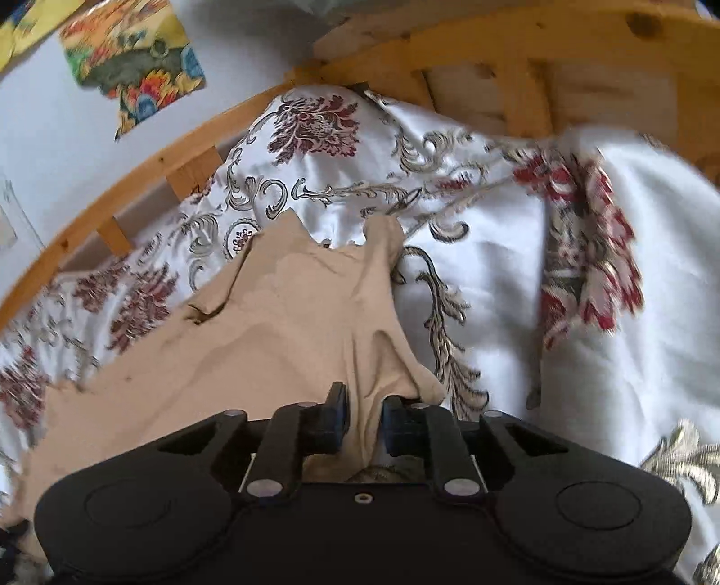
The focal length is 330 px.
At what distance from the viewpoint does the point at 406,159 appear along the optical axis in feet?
1.241

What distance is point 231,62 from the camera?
54.4cm

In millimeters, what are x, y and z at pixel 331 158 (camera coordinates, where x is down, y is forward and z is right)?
(-199, 408, -45)

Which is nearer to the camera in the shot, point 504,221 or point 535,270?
point 535,270

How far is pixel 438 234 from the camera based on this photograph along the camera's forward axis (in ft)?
0.705

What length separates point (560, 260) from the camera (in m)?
0.138

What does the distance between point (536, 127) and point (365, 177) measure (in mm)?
211

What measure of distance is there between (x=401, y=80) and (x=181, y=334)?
0.422m

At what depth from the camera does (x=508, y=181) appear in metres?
0.207

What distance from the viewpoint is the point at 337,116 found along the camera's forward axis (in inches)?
17.62

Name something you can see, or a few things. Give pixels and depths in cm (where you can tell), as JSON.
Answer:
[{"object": "garment", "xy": [270, 324]}, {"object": "bed rail", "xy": [135, 180], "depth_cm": 52.4}]

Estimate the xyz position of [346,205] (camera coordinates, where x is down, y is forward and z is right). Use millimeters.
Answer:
(-112, 348, -21)

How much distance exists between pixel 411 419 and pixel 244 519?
0.200ft

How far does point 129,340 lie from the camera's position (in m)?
0.396

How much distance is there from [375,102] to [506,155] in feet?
0.991

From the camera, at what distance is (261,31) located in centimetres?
52.9

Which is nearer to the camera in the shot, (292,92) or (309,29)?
(292,92)

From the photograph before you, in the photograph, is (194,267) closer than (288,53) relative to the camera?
Yes
